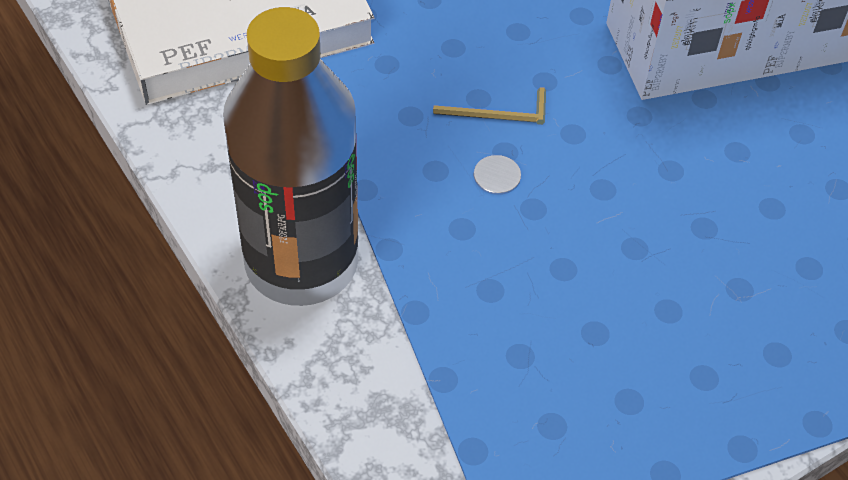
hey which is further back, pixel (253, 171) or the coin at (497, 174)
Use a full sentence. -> Seen from the camera, of pixel (253, 171) and the coin at (497, 174) the further one is the coin at (497, 174).
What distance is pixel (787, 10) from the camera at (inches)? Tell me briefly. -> Pixel (787, 10) appears at a camera distance of 28.5 inches.
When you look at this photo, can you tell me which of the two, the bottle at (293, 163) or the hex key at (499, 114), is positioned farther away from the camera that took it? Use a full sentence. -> Checking the bottle at (293, 163) against the hex key at (499, 114), the farther from the camera turns out to be the hex key.
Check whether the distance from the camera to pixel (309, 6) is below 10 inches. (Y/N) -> N
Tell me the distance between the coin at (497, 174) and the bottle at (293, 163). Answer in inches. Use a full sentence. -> The distance separating the coin at (497, 174) and the bottle at (293, 163) is roughly 6.6 inches.
